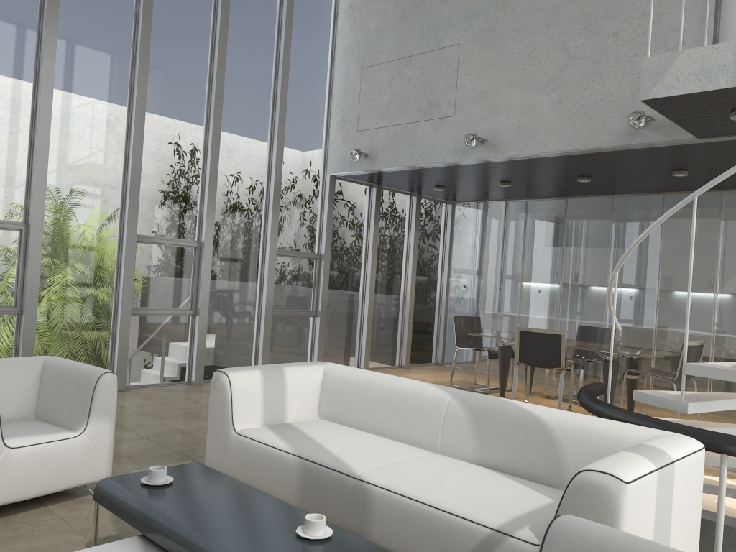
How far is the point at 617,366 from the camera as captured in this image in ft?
22.3

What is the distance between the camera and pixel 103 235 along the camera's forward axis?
647cm

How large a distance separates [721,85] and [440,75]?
3671 millimetres

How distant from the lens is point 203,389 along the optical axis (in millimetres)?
6982

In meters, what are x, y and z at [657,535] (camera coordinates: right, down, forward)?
(1.09, 0.98, 2.41)

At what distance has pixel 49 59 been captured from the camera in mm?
5922

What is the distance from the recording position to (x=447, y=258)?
10.5 meters

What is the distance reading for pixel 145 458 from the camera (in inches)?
171

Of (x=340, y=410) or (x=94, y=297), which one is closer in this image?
(x=340, y=410)

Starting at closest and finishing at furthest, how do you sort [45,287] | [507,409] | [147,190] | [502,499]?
[502,499] → [507,409] → [45,287] → [147,190]

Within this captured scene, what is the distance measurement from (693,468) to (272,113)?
6467mm

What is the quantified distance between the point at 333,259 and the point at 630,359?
3.97 meters

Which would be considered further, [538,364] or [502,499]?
[538,364]

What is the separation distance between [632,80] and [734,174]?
1885 millimetres

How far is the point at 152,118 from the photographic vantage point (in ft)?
22.3

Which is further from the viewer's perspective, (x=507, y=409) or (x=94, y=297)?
(x=94, y=297)

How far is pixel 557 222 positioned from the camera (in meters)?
9.17

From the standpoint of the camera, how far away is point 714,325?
7.73 m

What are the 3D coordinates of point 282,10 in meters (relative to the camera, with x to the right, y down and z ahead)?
(-1.07, -3.30, 7.92)

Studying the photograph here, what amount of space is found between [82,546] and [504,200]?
8.04 meters

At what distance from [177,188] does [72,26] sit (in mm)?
1856

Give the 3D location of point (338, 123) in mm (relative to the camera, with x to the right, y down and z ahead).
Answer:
(-396, -2026, 8455)

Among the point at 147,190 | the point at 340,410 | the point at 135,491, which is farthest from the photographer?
the point at 147,190
